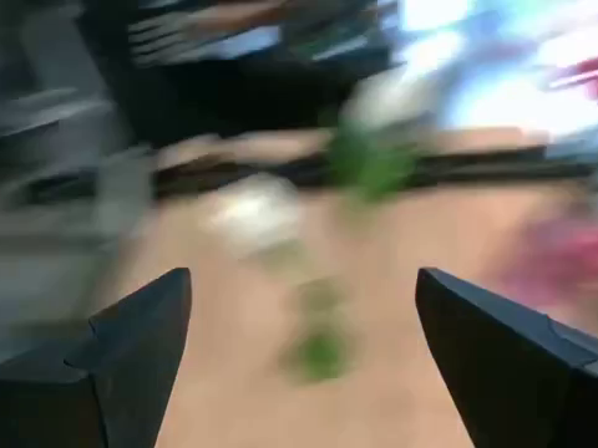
Q: What depth does the camera see point x=302, y=324 at? Roughly is fine.
A: 20 in
Q: Identify the one closer to the camera: point x=64, y=360 or point x=414, y=224.
A: point x=64, y=360
Q: Next: depth of point x=462, y=179 minus depth of point x=239, y=350. Roughly is fine.
A: 8 in
Q: Give me the range from the camera to point x=343, y=320. Roughly is fine.
A: 20 in
Q: For this image, determine the depth of point x=304, y=418. Roughly is fine.
A: 17 in
